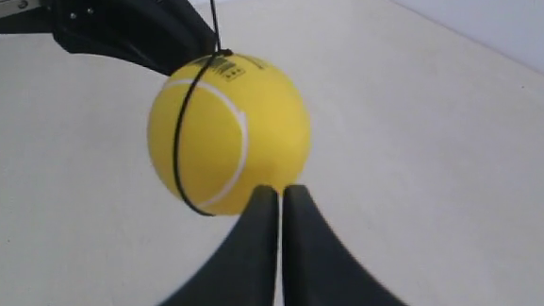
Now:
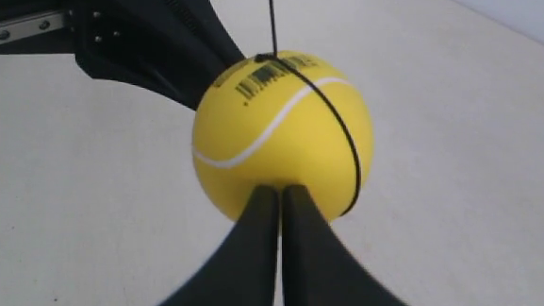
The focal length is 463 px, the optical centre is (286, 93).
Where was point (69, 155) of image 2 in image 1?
[63, 173]
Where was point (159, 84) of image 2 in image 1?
moved
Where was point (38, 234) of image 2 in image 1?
[32, 248]
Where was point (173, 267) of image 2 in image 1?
[161, 278]
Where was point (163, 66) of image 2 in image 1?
moved
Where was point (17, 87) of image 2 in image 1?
[14, 109]
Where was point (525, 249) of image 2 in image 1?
[496, 256]
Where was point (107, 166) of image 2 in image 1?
[101, 184]
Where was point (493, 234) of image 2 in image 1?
[467, 242]
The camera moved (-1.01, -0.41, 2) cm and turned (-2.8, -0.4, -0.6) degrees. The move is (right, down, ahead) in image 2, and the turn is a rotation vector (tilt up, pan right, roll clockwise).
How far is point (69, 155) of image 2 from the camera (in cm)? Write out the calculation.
In image 1: (63, 173)
Lens distortion: small
With the camera's turn undone = (63, 173) rotated by (2.8, 0.4, 0.6) degrees = (68, 147)
Shift in y = 147 − 155 = -8 px, too small to triangulate
Depth by eye ≈ 40.8 cm
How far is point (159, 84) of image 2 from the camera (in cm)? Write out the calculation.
In image 1: it moved, so can't triangulate
Depth by eye ≈ 17.9 cm
